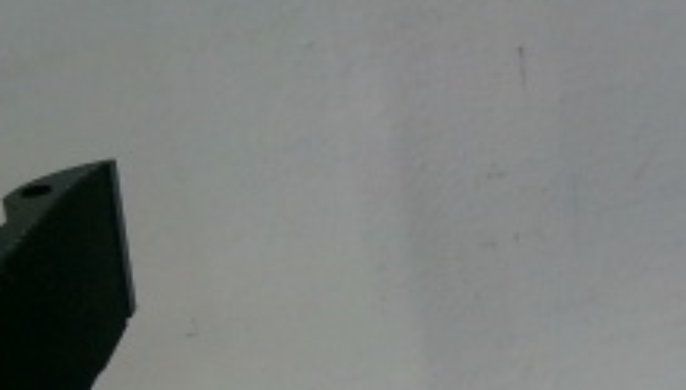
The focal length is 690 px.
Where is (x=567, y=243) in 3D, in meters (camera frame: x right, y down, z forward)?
(0.084, 0.018, 0.252)

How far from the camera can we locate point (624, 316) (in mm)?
263

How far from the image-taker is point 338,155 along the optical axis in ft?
0.79

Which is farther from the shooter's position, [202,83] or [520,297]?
[520,297]

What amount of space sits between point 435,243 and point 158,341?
11.2 centimetres

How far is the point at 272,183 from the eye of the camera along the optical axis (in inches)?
9.65

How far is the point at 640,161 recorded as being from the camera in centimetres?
24.0

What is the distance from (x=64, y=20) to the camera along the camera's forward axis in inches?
8.86

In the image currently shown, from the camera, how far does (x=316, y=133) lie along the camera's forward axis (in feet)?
0.78

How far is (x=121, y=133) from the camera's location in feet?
0.78

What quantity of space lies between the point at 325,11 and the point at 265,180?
0.208 feet

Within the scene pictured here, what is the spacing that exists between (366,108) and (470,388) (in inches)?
4.78

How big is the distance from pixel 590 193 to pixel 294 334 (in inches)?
4.83

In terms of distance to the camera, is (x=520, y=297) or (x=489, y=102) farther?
(x=520, y=297)

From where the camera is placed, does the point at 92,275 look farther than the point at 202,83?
No

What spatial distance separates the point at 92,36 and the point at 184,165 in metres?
0.05

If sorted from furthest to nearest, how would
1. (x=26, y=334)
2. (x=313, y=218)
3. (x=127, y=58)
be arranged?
(x=313, y=218)
(x=127, y=58)
(x=26, y=334)

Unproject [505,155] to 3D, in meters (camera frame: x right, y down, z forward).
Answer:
(0.058, -0.014, 0.240)

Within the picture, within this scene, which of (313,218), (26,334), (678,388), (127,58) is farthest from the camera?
(678,388)

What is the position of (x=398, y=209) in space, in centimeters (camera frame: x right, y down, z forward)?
(2.0, 0.5, 24.8)

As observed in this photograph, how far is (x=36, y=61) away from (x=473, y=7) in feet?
0.48

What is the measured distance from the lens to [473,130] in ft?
0.78

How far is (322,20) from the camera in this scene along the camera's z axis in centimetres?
22.3
